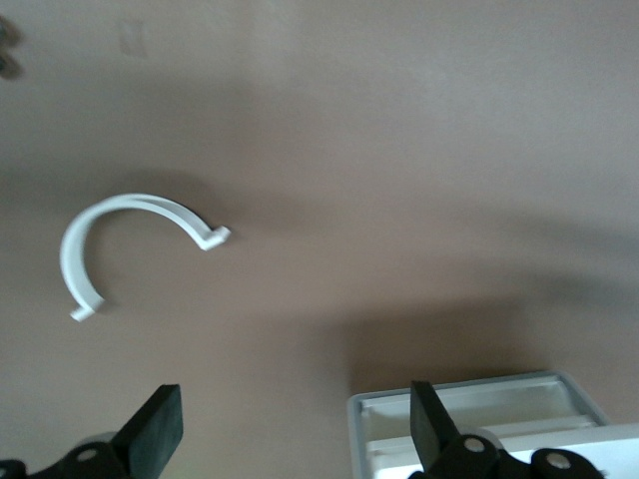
Measured from the camera, the white curved clip @ x=98, y=212 is 38.5 centimetres away.
Measured from the camera, the spot at pixel x=526, y=380 is 49.0 centimetres away.
Measured from the camera, the spot at pixel x=306, y=402 is 51.0 centimetres away.
Measured from the camera, the spot at pixel x=372, y=254 is 42.7 centimetres away.
Measured from the camera, the spot at pixel x=367, y=69 is 35.3 centimetres away.
